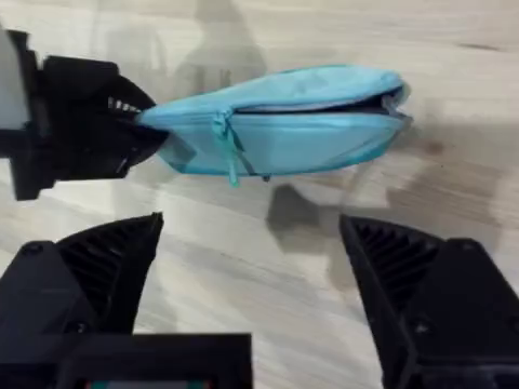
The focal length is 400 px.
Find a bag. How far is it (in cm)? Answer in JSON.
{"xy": [305, 120], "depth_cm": 28.1}
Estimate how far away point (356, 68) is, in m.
0.296
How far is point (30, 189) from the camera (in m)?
0.269
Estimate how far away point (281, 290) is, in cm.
38.5
